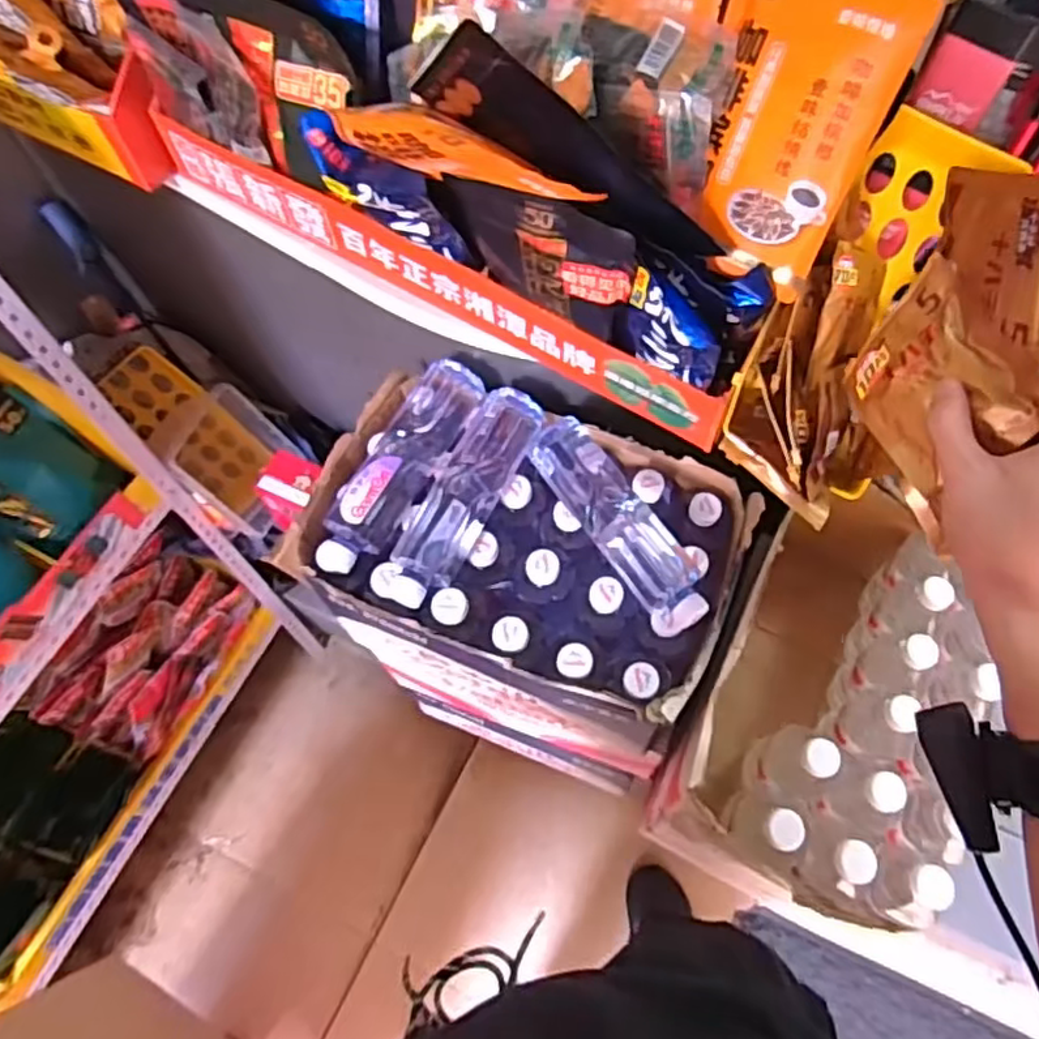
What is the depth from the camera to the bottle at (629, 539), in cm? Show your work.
Edge pixels: (546, 420), (696, 624)
Real size across the line of sight ≈ 24.6 cm
Size in the image = √((696 − 546)² + (624 − 420)²) = 253 px
Focal length ≈ 770 px
Depth = focal length × real size ÷ size in the image = 770 × 24.6 ÷ 253 = 74.9 cm
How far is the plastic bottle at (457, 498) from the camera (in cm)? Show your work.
Edge pixels: (524, 393), (399, 604)
Real size across the line of sight ≈ 24.4 cm
Size in the image = √((524 − 399)² + (604 − 393)²) = 245 px
Depth = focal length × real size ÷ size in the image = 770 × 24.4 ÷ 245 = 76.7 cm
